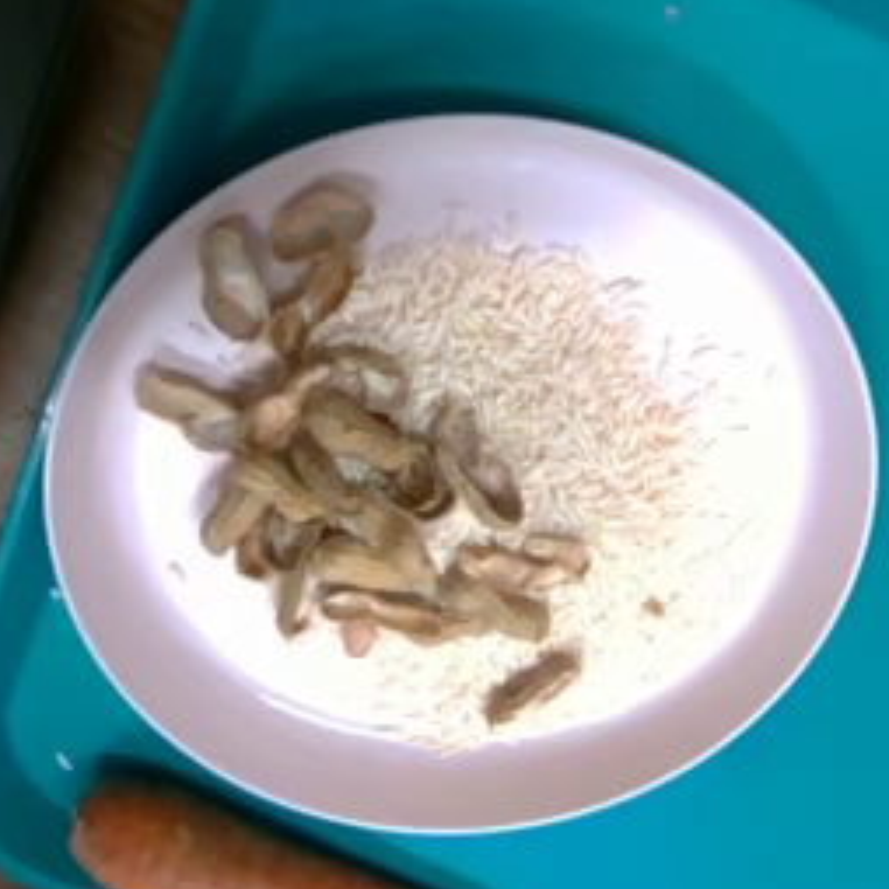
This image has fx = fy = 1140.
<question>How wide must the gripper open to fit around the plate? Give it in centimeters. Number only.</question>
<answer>18.4</answer>
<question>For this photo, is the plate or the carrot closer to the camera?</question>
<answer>plate</answer>
